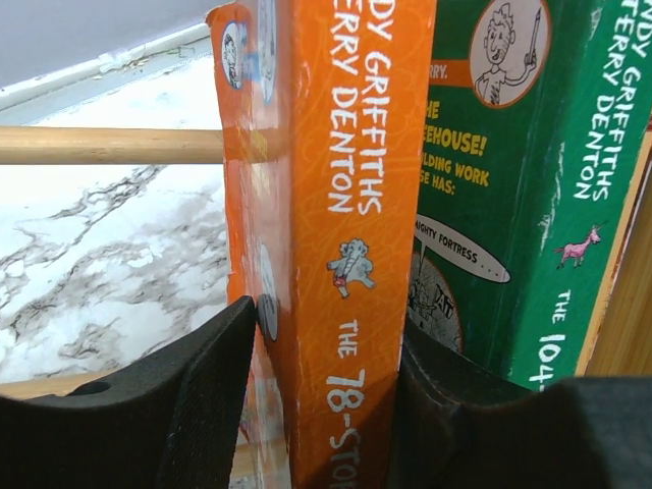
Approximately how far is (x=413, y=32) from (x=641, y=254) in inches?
4.11

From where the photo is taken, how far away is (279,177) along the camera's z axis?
82mm

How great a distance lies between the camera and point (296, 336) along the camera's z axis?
0.268ft

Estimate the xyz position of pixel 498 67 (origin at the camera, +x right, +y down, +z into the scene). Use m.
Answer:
(0.036, -0.037, 0.092)

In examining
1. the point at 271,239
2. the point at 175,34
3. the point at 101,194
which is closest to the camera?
the point at 271,239

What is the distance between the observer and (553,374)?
0.332ft

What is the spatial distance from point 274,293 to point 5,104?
32.9cm

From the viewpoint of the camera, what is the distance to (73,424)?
0.045 metres

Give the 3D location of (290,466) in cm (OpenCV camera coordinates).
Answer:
(-0.8, 4.8, 9.4)

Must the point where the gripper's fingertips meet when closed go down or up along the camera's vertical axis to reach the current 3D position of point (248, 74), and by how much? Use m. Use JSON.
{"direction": "up", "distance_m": 0.063}

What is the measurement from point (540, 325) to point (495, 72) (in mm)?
56

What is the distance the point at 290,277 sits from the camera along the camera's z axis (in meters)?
0.080

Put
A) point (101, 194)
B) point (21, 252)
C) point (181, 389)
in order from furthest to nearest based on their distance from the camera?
1. point (101, 194)
2. point (21, 252)
3. point (181, 389)

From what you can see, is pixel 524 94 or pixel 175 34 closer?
pixel 524 94

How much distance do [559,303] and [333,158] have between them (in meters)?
0.061

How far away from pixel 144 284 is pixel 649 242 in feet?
0.863

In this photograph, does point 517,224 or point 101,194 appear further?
point 101,194

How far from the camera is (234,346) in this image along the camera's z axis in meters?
0.106

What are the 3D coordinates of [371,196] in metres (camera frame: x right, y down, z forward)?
(0.008, -0.008, 0.076)

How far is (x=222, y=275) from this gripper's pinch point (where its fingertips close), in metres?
0.159

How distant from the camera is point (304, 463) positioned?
9.1 cm

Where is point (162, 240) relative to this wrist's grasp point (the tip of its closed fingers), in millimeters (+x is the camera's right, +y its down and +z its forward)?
(-104, -23, 148)

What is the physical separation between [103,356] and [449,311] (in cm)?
22.1

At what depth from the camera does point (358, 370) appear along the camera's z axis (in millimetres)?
86

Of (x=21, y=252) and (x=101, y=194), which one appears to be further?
(x=101, y=194)

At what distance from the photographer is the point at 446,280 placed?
0.384ft

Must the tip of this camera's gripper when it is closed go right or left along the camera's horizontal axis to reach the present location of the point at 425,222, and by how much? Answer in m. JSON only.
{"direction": "right", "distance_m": 0.033}
